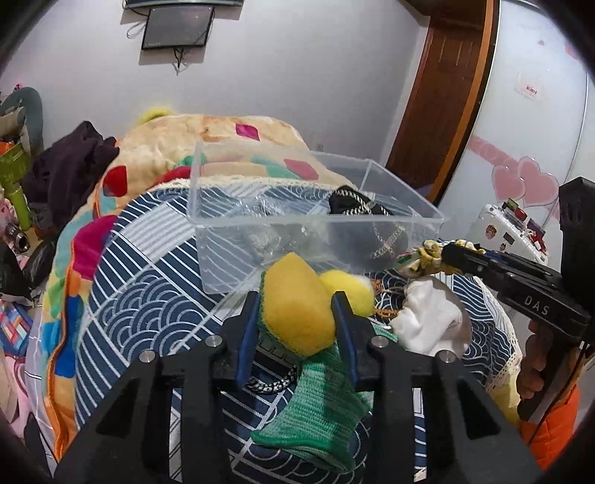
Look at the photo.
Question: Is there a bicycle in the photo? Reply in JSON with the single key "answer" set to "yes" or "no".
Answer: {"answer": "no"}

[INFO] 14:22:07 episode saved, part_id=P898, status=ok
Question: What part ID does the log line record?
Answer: The part ID recorded is P898.

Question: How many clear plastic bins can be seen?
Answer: There is one clear plastic bin.

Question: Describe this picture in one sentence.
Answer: A black gripper reaches towards a yellow object and knitted items on a navy and white patterned cloth, in a room with a clear plastic bin, a colourful blanket and another gripper held at the right.

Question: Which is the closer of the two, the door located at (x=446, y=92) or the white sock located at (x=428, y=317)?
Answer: the white sock

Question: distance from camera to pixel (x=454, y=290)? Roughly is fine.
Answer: 0.24 m

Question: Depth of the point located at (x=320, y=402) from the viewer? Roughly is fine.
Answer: 0.10 m

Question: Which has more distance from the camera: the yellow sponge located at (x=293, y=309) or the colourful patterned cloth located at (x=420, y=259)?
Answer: the colourful patterned cloth

